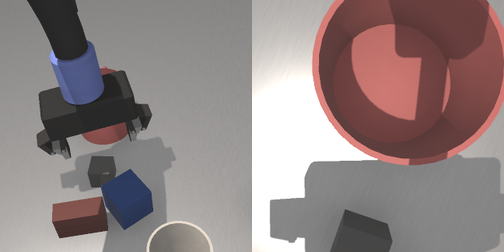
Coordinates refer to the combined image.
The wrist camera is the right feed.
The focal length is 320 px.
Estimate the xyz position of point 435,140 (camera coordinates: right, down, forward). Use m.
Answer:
(0.033, 0.009, 0.187)

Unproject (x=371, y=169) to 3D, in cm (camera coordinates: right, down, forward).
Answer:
(-0.5, 3.2, 23.7)

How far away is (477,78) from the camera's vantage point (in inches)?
7.13

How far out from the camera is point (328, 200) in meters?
0.236

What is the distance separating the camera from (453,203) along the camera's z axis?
0.794 feet

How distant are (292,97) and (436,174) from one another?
121 mm

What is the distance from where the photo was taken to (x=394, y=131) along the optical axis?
0.764 feet

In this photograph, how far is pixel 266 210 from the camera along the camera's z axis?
23.3 centimetres

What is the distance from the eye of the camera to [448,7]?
17.3 centimetres

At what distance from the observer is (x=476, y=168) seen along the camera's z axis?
242 mm

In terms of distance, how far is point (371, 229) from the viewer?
0.699 ft

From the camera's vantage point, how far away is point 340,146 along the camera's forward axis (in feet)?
0.771

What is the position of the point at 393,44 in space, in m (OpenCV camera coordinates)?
(0.011, -0.059, 0.231)

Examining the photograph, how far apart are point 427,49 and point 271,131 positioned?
0.422 ft
